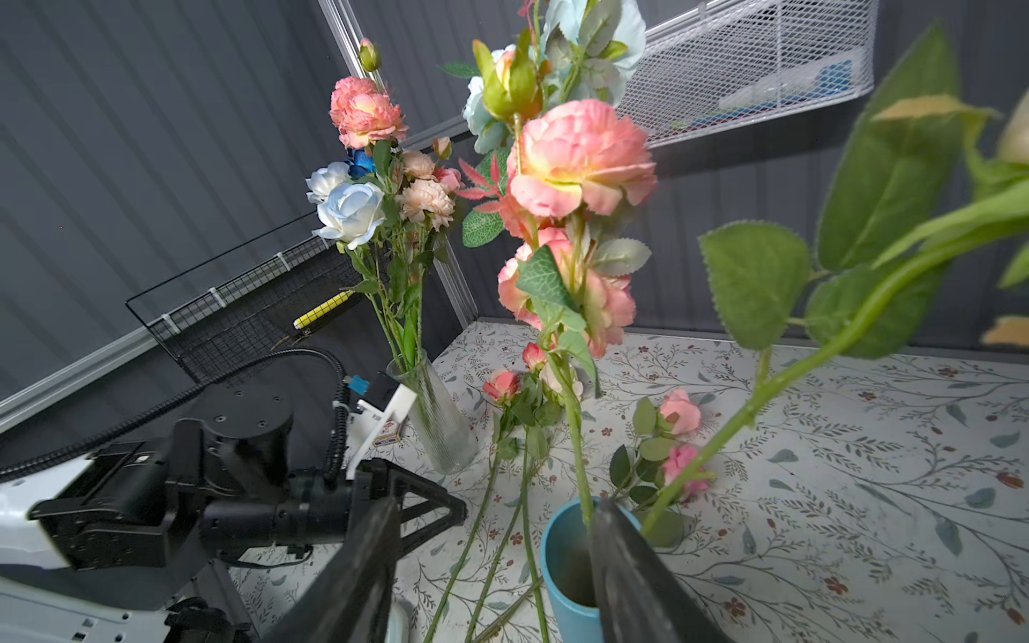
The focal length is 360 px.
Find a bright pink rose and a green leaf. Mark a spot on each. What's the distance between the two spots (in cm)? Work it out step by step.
Bright pink rose: pixel (584, 159), depth ≈ 15.7 cm
Green leaf: pixel (755, 255), depth ≈ 10.8 cm
Gap in the image plane ≈ 6.1 cm
Depth gap = 15.7 - 10.8 = 4.9 cm
Straight-line distance = √(gap in the image plane² + depth gap²) = √(6.1² + 4.9²) = 7.8 cm
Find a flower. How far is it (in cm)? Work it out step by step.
Position in the image: (351, 215)
Opposite edges: (325, 201), (380, 224)
Size in pixels = √((380 - 325)² + (224 - 201)²) = 60 px
Physical size ≈ 6.3 cm
Distance from the camera = focal length × physical size / size in pixels = 360 × 6.3 / 60 = 37.8 cm
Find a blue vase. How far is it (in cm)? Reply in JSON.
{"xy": [566, 545], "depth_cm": 25.4}
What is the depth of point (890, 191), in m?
0.101
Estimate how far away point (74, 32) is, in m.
0.510
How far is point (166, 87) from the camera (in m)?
0.584
